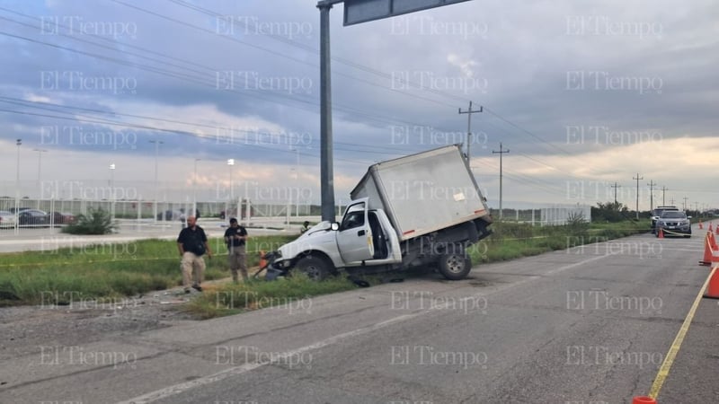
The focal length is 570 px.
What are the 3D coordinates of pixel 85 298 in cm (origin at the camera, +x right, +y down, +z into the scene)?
(-558, 197, 1154)

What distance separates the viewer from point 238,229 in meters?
14.3

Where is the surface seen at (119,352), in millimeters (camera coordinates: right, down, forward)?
(-3019, 1890, 7105)

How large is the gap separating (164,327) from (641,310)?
8.13m

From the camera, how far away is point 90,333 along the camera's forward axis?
27.3ft

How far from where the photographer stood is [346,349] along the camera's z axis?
711 cm

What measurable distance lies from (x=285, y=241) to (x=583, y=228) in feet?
75.4

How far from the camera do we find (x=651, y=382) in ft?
19.0

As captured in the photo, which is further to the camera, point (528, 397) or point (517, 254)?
point (517, 254)

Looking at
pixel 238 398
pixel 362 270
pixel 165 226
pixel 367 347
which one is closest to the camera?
pixel 238 398

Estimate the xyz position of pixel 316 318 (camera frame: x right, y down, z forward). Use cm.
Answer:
(-70, 192, 934)

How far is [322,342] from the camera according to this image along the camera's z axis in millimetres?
7516

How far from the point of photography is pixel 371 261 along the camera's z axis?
13609mm

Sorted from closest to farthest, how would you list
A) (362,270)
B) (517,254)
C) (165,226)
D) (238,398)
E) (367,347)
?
(238,398), (367,347), (362,270), (517,254), (165,226)

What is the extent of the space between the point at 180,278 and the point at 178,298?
3.21 meters

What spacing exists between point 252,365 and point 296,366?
498 millimetres

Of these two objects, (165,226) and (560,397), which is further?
(165,226)

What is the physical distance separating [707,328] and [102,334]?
9025mm

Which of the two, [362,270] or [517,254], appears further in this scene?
[517,254]

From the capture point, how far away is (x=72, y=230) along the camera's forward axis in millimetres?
32406

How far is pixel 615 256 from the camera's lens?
22109 millimetres

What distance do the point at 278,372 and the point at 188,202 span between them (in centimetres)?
3364

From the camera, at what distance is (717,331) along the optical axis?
8.29 meters
